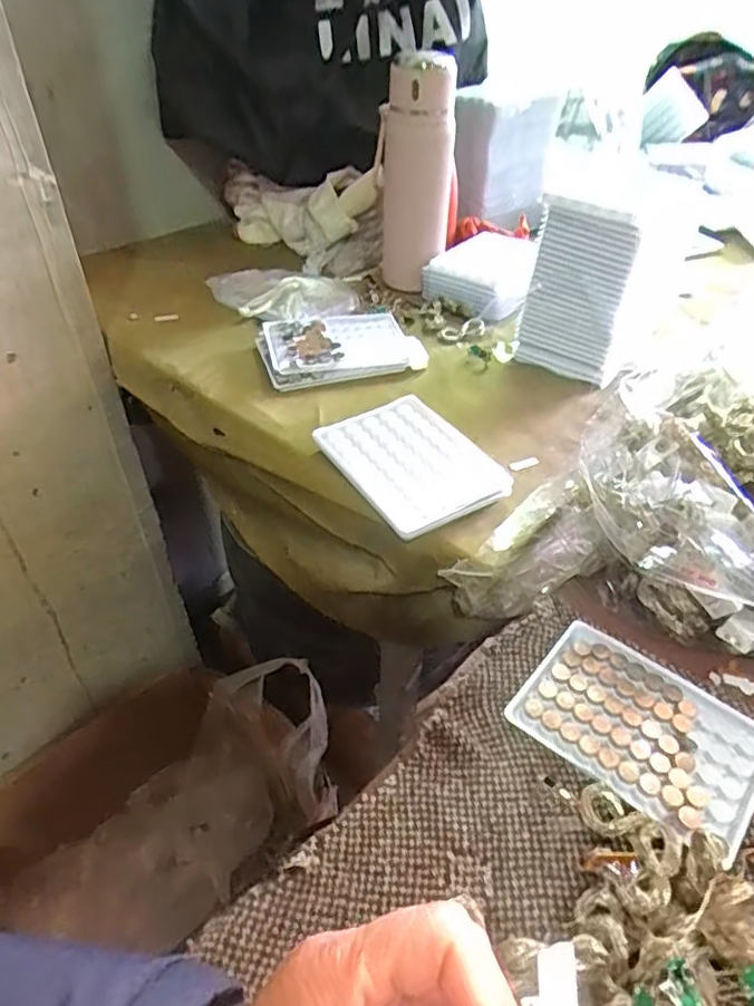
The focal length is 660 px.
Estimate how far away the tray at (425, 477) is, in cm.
49.3
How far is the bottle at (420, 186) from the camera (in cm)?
70.9
